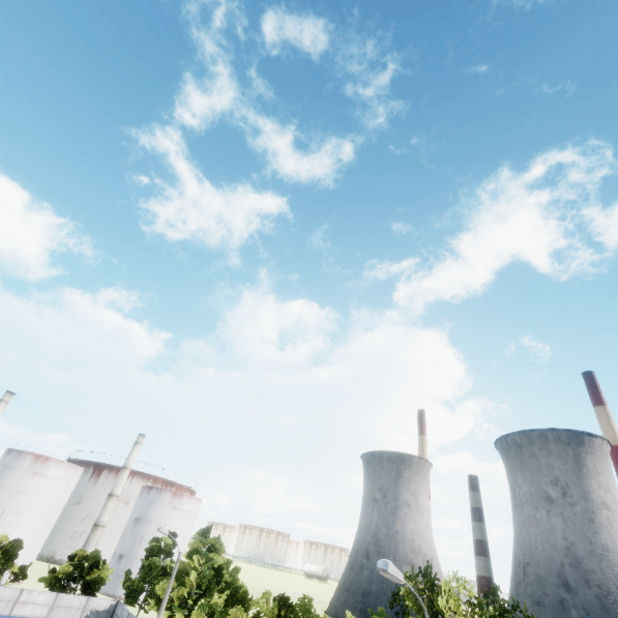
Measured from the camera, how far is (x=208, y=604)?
2909 centimetres

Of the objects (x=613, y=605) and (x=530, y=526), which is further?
(x=530, y=526)

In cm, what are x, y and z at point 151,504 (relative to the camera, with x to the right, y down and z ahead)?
(-3109, 3889, 6666)

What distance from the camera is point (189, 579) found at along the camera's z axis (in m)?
29.0

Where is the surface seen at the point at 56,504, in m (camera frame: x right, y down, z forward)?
(-43.95, 34.19, 58.88)

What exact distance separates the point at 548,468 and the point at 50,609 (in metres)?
89.3

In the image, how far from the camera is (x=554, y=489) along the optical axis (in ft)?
235

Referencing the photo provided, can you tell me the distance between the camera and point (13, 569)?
3396 cm

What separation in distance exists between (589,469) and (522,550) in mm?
22804

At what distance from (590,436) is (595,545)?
22131mm

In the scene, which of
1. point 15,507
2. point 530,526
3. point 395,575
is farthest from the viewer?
point 530,526

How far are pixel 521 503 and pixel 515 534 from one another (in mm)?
7307

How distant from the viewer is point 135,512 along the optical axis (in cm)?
6685

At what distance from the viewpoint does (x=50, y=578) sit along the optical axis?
36594 millimetres

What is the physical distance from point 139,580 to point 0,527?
32.8 metres

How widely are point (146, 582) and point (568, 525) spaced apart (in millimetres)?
77719

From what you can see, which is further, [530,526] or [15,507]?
[530,526]

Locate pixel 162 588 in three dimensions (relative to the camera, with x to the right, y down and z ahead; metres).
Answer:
(-12.29, 23.50, 28.27)

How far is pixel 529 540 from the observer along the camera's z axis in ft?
230

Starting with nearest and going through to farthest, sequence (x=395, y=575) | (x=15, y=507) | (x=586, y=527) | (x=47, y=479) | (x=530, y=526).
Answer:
(x=395, y=575), (x=15, y=507), (x=47, y=479), (x=586, y=527), (x=530, y=526)

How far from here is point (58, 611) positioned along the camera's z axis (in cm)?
3275

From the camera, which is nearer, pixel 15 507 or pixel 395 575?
pixel 395 575

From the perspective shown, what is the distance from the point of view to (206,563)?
29342mm
